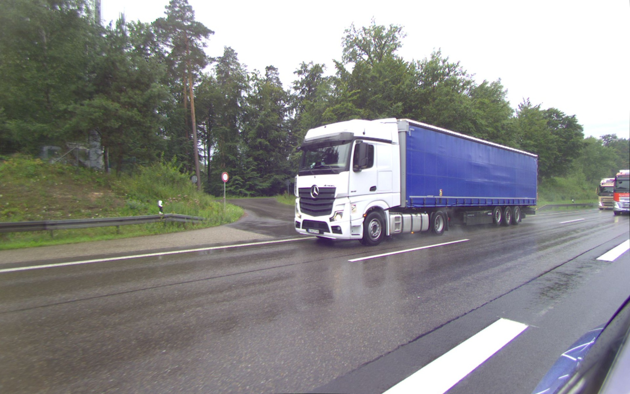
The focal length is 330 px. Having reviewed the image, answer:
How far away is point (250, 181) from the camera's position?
54676mm

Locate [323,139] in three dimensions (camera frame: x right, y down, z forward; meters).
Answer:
(0.42, -1.67, 10.43)

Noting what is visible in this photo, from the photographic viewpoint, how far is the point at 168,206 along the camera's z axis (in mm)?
14717

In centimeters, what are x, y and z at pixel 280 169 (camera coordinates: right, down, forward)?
(-542, -408, 5812)

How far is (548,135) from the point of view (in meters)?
48.8

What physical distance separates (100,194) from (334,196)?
10.9 metres

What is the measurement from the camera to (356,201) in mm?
9375

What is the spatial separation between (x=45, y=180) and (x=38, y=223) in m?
3.38

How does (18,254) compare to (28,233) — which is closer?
(18,254)

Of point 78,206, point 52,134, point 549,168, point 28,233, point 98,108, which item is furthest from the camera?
point 549,168

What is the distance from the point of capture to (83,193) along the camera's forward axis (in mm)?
13667

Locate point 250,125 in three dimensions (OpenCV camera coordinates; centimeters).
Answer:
(-1080, -1158, 5832)

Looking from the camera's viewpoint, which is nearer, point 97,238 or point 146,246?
point 146,246

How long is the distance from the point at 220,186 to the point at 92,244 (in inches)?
1864

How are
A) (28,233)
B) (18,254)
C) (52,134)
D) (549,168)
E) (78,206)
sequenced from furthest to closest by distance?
(549,168)
(52,134)
(78,206)
(28,233)
(18,254)

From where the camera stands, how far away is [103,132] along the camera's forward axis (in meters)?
16.6

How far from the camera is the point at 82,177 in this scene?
47.2 feet

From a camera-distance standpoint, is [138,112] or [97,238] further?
[138,112]

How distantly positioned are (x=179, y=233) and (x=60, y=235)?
3.80 meters

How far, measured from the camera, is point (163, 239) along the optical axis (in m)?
11.3

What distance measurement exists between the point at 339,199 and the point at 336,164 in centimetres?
105

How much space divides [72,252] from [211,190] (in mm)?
49394

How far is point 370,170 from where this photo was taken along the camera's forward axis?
31.9 feet
